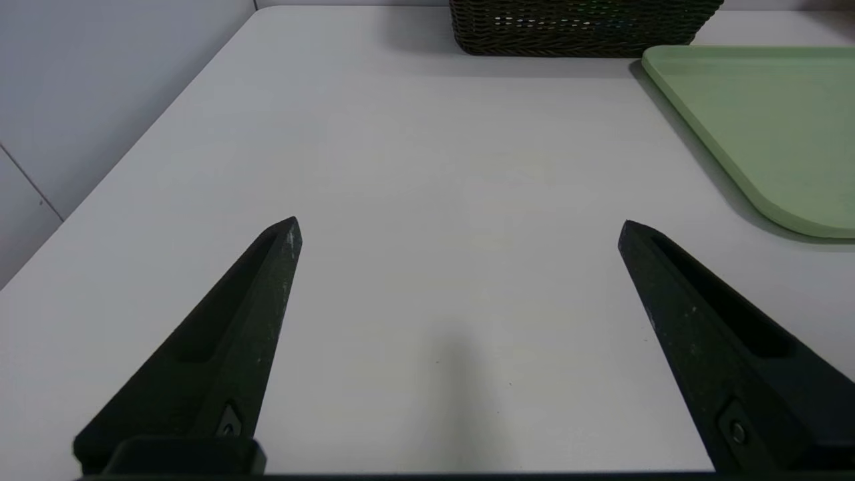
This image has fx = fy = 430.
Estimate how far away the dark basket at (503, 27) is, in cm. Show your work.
True span ≈ 23.7 cm
Edge pixels: (453, 28), (699, 28)
Span in pixels = 699 - 453 = 246 px
Depth = focal length × true span / span in pixels = 430 × 23.7 / 246 = 41.4 cm
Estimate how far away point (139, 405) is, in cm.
6.5
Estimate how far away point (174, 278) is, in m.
0.228
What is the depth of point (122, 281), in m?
0.226
